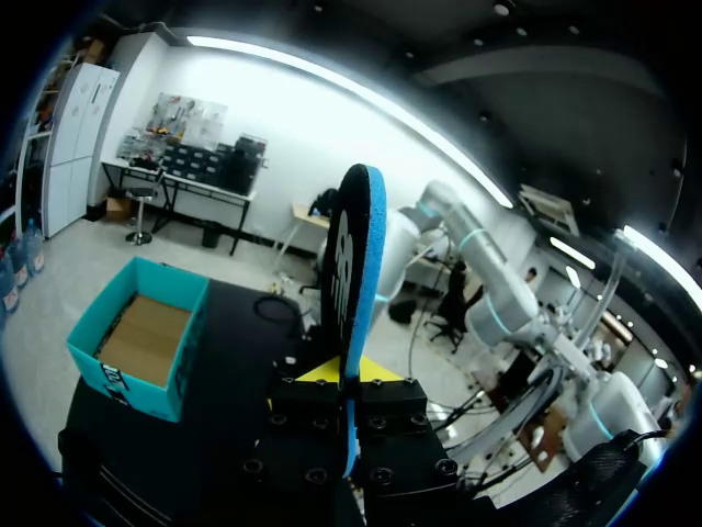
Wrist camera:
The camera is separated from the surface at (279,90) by 2.2 m.
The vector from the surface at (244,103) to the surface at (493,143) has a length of 3.9 m.
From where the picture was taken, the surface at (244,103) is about 2.2 m away.
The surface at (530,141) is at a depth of 2.4 m.
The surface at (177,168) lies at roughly 1.9 m from the camera.
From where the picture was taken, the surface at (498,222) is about 4.4 m away.
